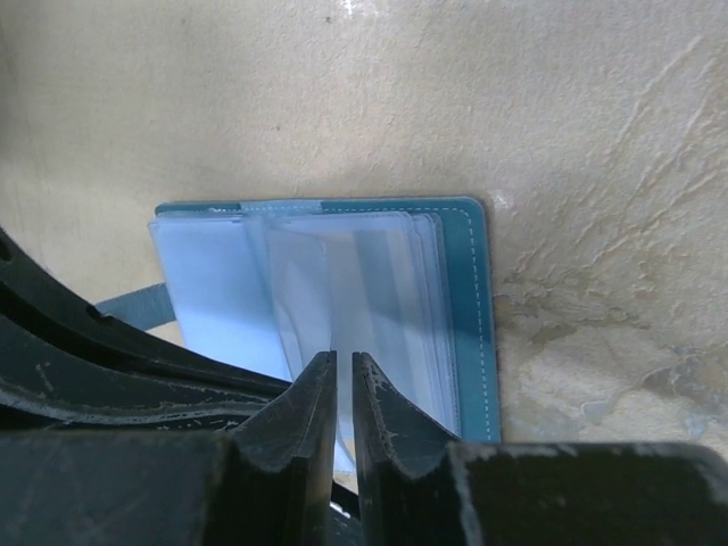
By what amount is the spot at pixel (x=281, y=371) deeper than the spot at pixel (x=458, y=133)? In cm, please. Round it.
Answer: 8
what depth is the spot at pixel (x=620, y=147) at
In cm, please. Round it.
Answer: 12
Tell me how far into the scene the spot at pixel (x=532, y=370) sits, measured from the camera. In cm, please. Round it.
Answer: 16
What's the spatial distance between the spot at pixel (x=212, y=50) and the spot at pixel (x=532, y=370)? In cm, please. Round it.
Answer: 16
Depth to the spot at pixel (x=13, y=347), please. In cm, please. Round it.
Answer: 10
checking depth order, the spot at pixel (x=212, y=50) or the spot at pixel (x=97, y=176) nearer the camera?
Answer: spot at pixel (x=212, y=50)
